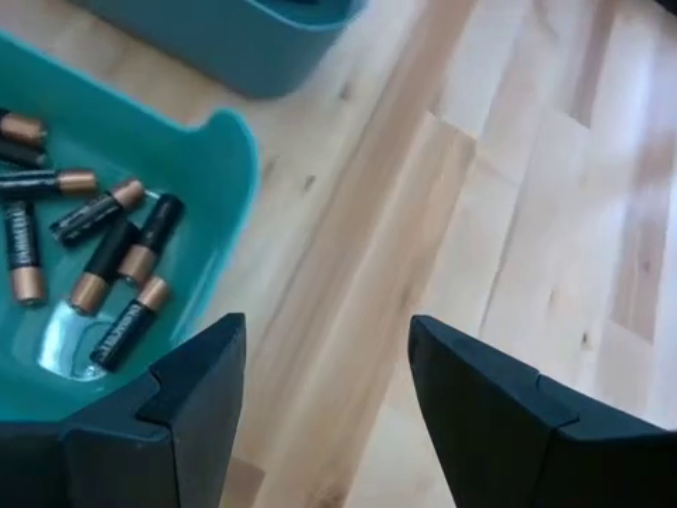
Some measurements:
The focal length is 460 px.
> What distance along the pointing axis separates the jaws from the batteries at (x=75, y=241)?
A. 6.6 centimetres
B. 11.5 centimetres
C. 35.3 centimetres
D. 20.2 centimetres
B.
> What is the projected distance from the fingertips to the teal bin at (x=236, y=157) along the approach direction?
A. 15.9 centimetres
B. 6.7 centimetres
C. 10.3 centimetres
C.
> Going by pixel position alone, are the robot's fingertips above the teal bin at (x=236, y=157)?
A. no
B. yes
A.
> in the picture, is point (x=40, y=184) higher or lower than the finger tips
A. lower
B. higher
B.
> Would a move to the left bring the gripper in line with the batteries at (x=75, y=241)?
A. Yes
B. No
A.
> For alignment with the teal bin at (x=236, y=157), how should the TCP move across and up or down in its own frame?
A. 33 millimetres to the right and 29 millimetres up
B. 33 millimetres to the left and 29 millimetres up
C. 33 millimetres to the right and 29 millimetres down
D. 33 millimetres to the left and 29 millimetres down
B.
